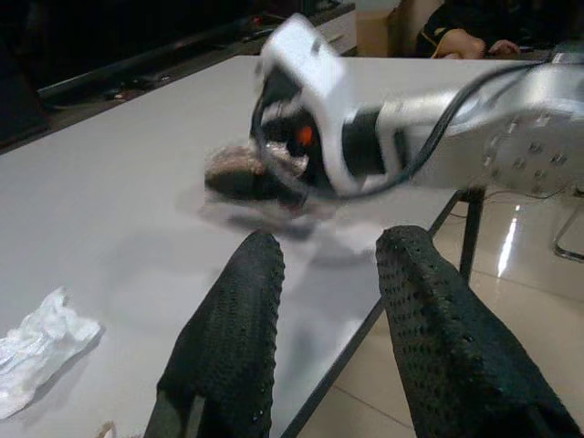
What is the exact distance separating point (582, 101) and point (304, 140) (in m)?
0.150

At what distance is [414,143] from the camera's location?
0.216 m

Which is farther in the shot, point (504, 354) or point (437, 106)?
point (437, 106)

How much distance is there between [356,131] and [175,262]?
18.1 centimetres

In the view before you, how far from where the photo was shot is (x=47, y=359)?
0.750ft

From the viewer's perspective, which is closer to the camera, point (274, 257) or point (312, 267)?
point (274, 257)

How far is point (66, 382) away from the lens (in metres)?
0.229

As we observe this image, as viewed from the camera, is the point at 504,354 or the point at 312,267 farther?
the point at 312,267

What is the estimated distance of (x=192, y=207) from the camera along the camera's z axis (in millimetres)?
372

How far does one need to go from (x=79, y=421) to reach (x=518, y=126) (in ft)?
0.935

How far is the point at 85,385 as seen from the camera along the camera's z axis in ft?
0.737

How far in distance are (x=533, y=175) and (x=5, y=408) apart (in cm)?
32.4

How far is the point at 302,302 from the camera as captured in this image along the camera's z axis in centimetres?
24.8

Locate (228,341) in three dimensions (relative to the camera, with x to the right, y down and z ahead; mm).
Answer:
(-11, 20, 61)

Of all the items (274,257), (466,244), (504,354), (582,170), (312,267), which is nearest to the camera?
(504,354)

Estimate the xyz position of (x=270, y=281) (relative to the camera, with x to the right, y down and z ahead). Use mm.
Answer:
(-5, 13, 79)

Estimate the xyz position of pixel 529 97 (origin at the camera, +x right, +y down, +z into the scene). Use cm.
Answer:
(11.6, -6.0, 17.8)

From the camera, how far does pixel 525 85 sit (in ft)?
0.604

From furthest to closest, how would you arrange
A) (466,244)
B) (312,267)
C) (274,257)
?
(466,244) → (312,267) → (274,257)

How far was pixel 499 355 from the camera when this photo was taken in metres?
0.057

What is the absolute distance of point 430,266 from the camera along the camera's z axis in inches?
2.93

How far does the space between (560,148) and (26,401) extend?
327 millimetres
